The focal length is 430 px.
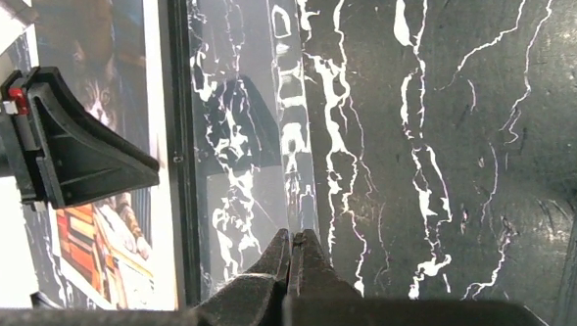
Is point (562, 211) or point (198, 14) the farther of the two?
point (198, 14)

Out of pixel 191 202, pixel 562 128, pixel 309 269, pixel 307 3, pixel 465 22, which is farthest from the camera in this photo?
pixel 191 202

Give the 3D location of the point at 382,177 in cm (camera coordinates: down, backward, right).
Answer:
(0.9, -25.6, 5.8)

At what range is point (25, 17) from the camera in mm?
307

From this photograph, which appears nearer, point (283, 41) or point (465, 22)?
point (465, 22)

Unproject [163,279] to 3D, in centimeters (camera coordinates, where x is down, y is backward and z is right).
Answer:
(12.5, -45.8, -13.4)

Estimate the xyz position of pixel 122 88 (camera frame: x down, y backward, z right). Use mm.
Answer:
(-74, -445, -166)

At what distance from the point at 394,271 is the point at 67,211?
519mm

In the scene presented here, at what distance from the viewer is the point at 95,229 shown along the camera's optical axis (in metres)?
0.556

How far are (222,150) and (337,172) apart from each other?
0.386ft

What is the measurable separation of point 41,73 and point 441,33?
0.992ft

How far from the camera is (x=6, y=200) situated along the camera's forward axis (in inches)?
30.41

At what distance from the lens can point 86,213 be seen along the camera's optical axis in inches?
22.34

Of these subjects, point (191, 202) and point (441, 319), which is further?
point (191, 202)

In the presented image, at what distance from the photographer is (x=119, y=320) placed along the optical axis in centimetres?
3.3

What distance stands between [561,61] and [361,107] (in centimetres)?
10.8

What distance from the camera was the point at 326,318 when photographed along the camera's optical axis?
0.032 m

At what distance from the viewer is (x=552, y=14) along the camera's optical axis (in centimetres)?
18.3

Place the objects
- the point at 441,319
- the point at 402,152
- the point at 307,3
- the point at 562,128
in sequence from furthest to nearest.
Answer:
the point at 307,3 > the point at 402,152 > the point at 562,128 > the point at 441,319

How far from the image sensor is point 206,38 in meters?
0.348

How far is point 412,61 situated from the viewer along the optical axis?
0.232 meters

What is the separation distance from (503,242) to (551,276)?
0.089ft

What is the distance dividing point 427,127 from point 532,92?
55mm
